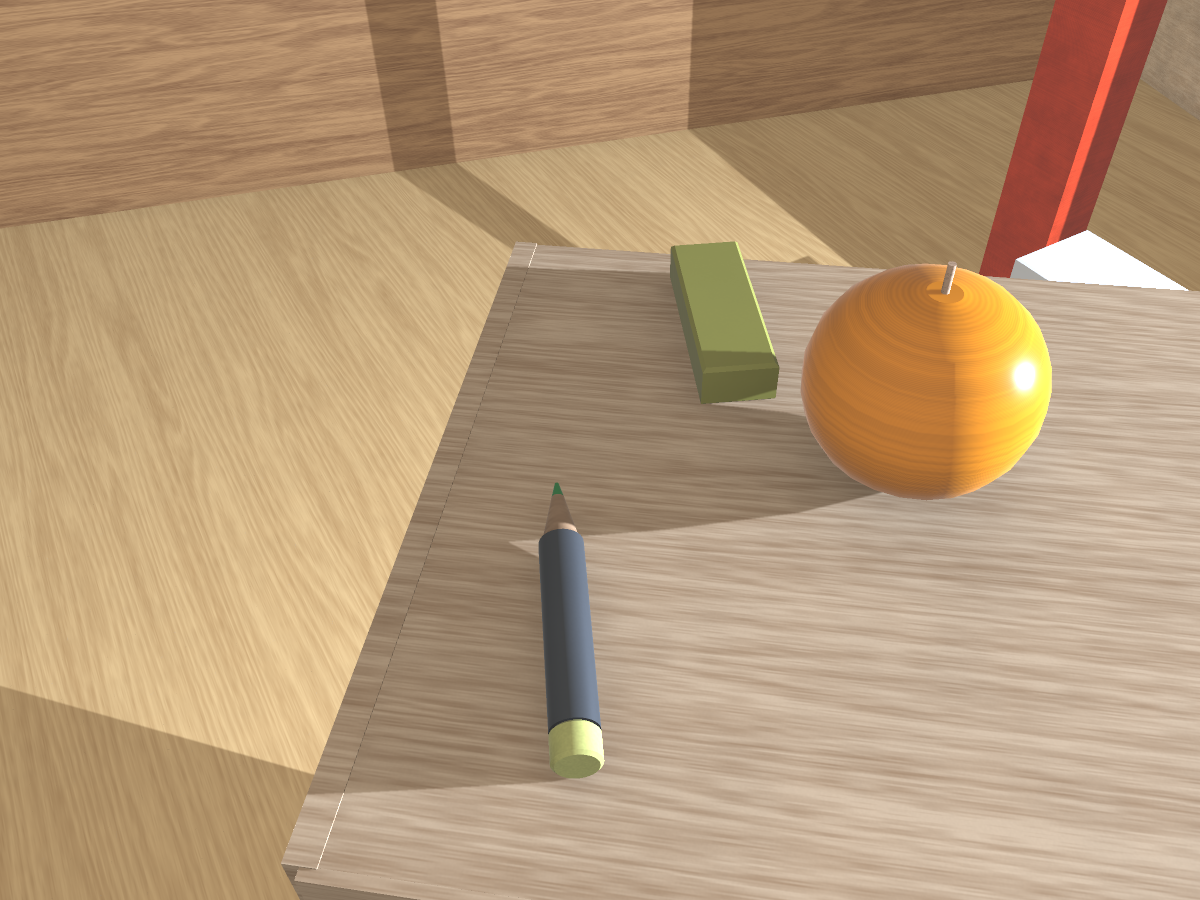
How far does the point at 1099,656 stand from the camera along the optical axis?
30.5cm

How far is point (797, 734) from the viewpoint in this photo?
28.9cm

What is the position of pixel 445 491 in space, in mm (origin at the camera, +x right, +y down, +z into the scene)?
(-53, 14, 357)

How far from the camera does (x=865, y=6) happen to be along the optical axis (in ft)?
11.184

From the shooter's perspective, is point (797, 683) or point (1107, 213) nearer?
point (797, 683)

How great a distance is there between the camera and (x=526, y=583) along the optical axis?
32.9cm

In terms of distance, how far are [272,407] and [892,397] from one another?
2.447 metres

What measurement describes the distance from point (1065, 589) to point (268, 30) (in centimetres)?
314.5

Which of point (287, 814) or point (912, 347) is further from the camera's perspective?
point (287, 814)

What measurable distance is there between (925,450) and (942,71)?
12.311 feet

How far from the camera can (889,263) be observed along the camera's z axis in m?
2.969

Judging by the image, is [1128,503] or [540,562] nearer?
[540,562]

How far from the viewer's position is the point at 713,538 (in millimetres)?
341

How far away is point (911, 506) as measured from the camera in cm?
34.9

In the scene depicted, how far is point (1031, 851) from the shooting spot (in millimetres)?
264

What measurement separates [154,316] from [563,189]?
1266 mm

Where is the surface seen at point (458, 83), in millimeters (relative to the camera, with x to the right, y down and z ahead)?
(-438, -1134, 3243)
